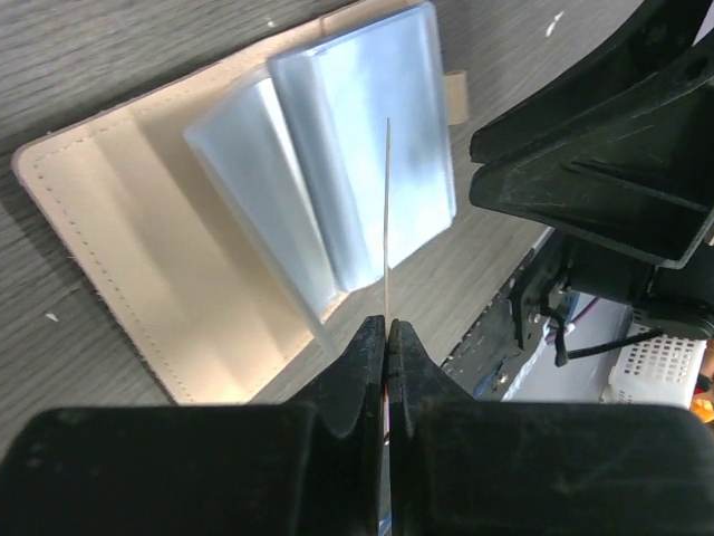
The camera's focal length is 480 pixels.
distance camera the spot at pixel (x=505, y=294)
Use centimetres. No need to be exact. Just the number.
35
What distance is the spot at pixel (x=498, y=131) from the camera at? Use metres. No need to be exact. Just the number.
0.21
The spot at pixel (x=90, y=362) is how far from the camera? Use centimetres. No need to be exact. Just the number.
14
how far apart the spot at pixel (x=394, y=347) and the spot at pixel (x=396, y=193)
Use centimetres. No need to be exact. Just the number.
10
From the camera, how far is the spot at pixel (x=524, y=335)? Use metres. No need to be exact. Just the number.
0.38
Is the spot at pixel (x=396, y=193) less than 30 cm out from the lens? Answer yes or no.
yes
